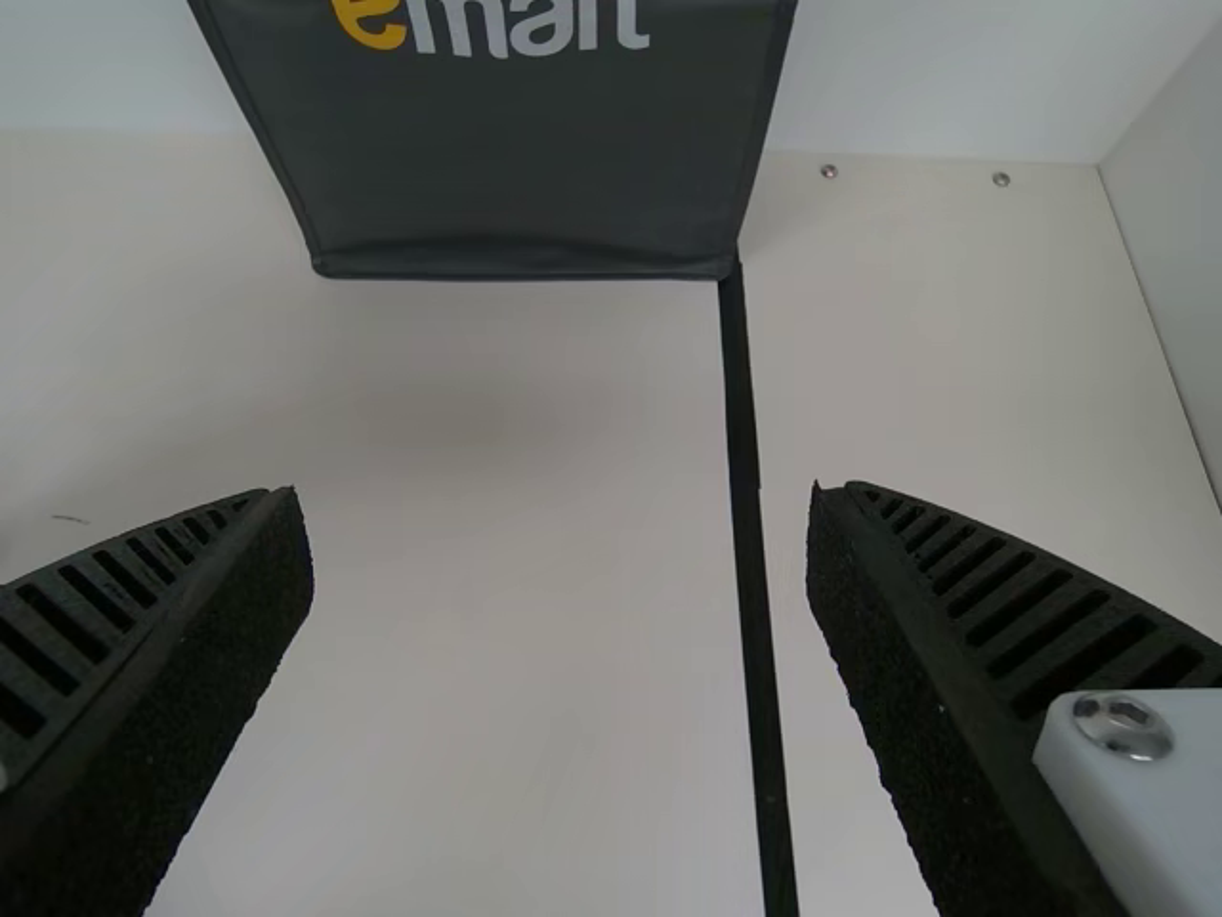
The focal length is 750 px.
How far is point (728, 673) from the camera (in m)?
0.42
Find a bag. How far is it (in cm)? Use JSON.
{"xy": [447, 138], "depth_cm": 41.4}
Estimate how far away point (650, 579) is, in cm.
44.5
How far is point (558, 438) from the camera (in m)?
0.48
